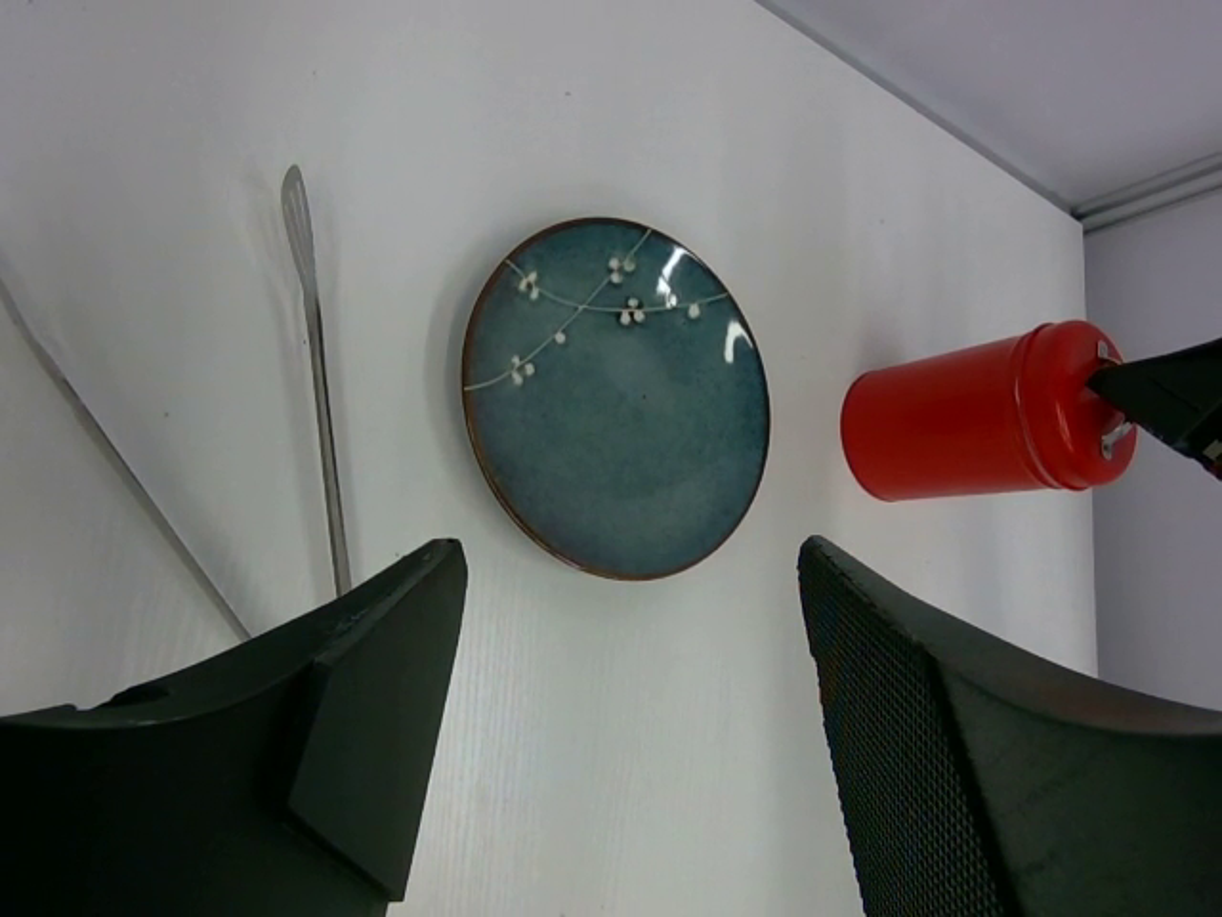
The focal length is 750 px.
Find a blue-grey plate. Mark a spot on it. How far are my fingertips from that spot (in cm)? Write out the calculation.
Where the fingertips would meet: pixel (625, 555), depth ~ 14.9 cm
Blue-grey plate: pixel (617, 390), depth ~ 44.9 cm
Ahead = object depth - fingertip depth = 44.9 - 14.9 = 30.0 cm
Right of the fingertips ~ -0.3 cm
Down from the fingertips ~ -6.0 cm
Straight-line distance = sqrt(ahead**2 + right**2 + down**2) = sqrt(30.0**2 + (-0.3)**2 + (-6.0)**2) = 30.6 cm
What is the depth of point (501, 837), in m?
0.388
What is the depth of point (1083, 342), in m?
0.460
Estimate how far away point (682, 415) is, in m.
0.473
